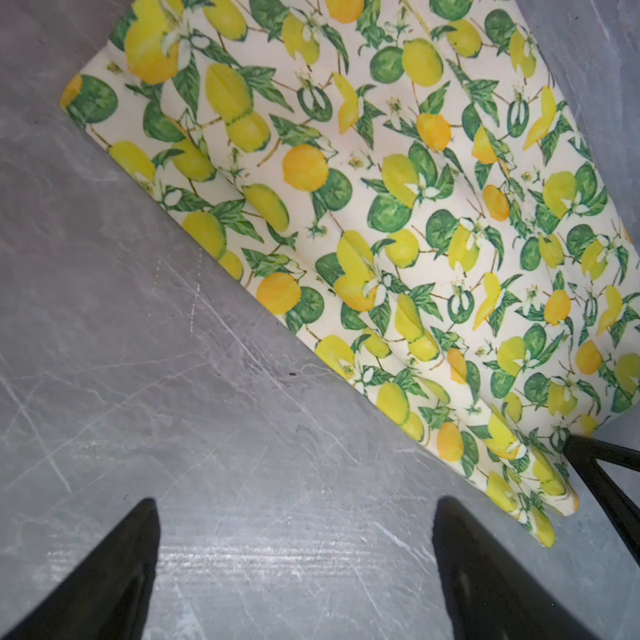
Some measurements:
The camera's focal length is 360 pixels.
What would it take, sideways and vertically, for the arm to point at the cloth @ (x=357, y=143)?
1: left: 0.03 m / down: 0.08 m
2: right: 0.03 m / down: 0.08 m
3: left: 0.03 m / up: 0.08 m
4: right: 0.03 m / up: 0.08 m
4
Please estimate how far the cloth lies ahead of the gripper tips along its pointing axis.
1: 0.30 m
2: 0.07 m
3: 0.15 m
3
